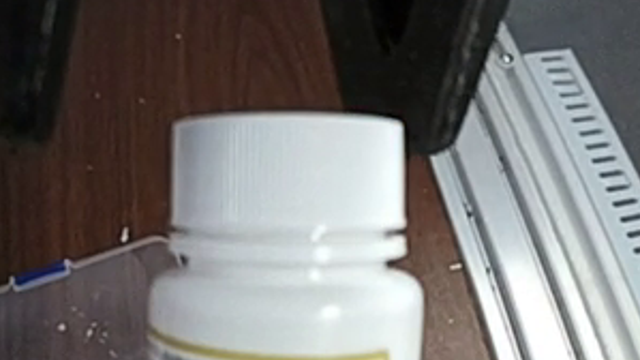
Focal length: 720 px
Question: Tell me the actual length of the cap located at (264, 172). Give it in meters. A rough figure will do.
Answer: 0.03 metres

Question: Please report the distance between the lens and the bottle located at (283, 326). Give it in meters. A rough figure will do.
Answer: 0.07 metres

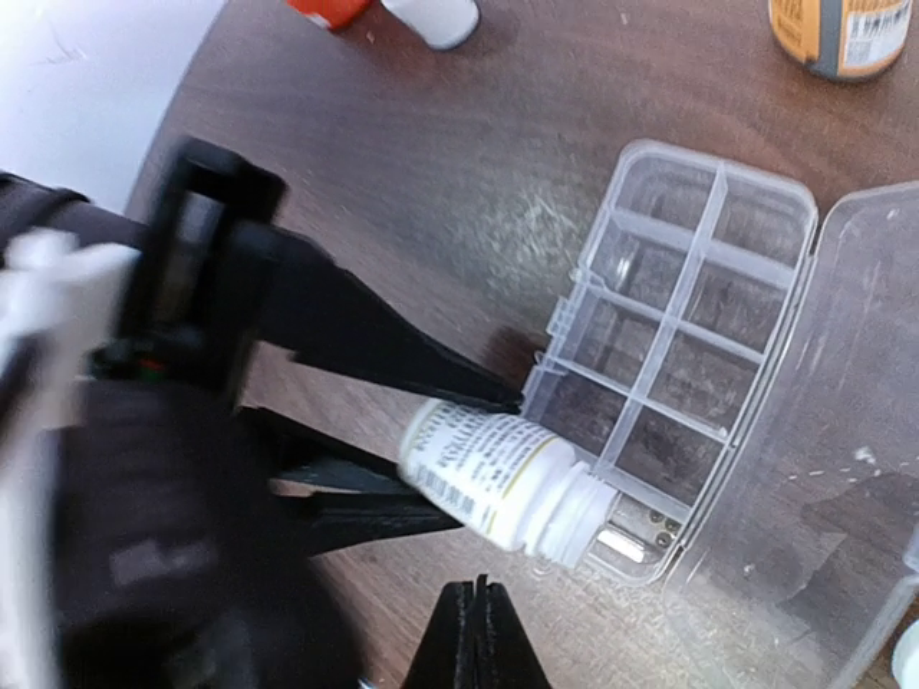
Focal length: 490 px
Question: Please report the distance between the lens and the white bottle located at (498, 472). Give it in meters. A rough figure will do.
Answer: 0.11 metres

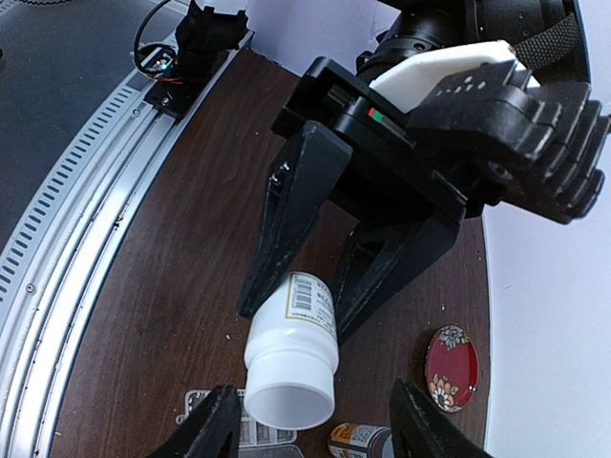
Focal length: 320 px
Question: Please report the distance between the lens and the small white bottle located at (291, 357). Give it in meters. A rough figure will do.
Answer: 0.09 metres

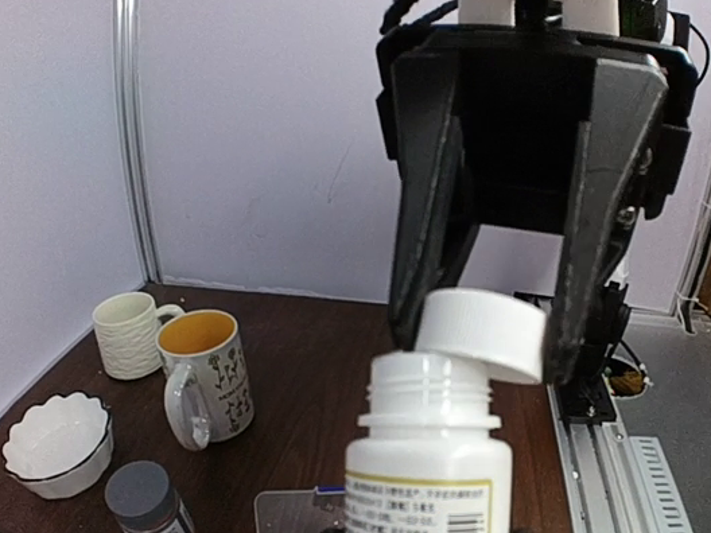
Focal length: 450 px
Question: Please report the distance between the lens and the small white labelled bottle located at (427, 478). Give it in meters. A rough figure will do.
Answer: 0.07 metres

